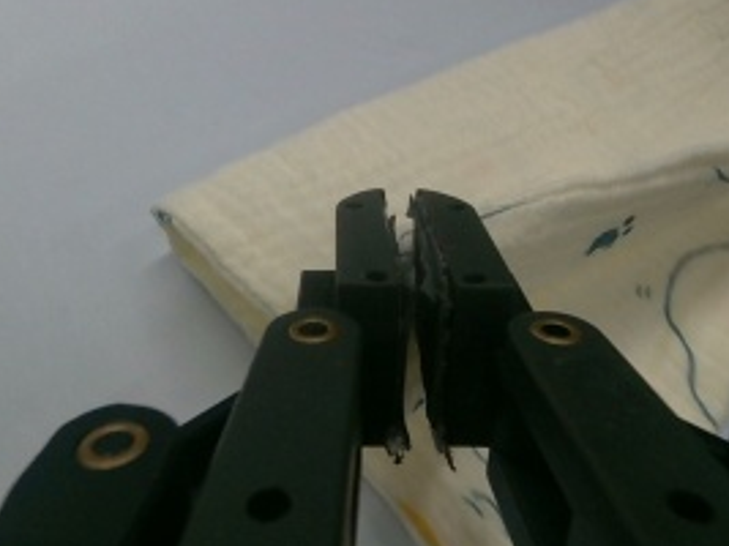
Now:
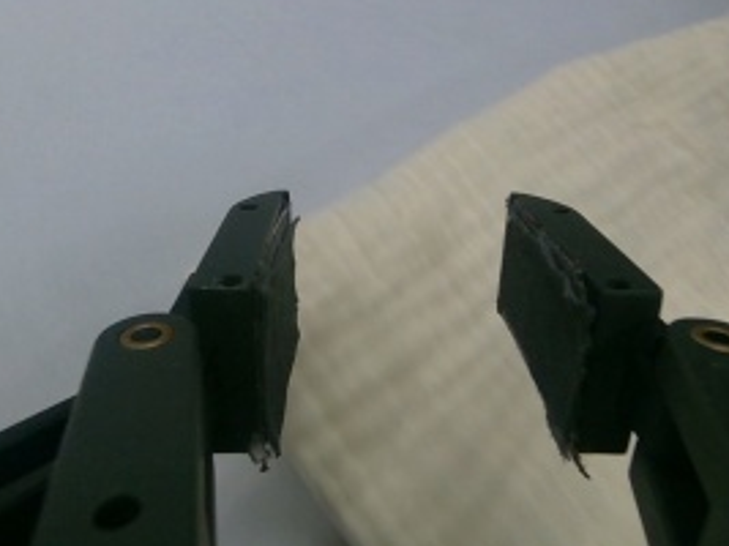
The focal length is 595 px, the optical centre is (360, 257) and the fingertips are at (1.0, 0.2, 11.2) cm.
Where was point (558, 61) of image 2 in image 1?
[479, 52]
